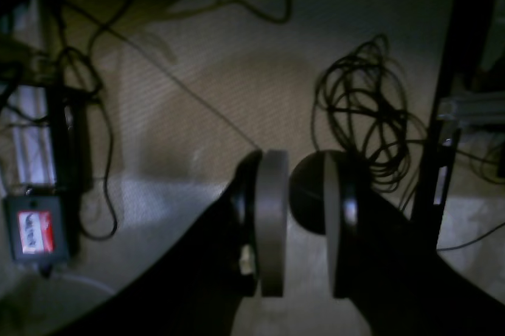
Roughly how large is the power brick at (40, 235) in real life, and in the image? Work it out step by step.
Actual size ≈ 13.1 cm
Edge pixels: (38, 195), (42, 264)
Apparent size = √((42 − 38)² + (264 − 195)²) = 69 px
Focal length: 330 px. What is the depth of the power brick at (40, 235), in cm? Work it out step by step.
Depth = focal length × actual size / apparent size = 330 × 13.1 / 69 = 62.7 cm
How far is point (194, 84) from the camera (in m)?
0.711
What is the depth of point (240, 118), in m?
0.749
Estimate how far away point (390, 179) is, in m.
0.868
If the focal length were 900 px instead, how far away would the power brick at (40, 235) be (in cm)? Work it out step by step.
Depth = focal length × actual size / apparent size = 900 × 13.1 / 69 = 170.9 cm
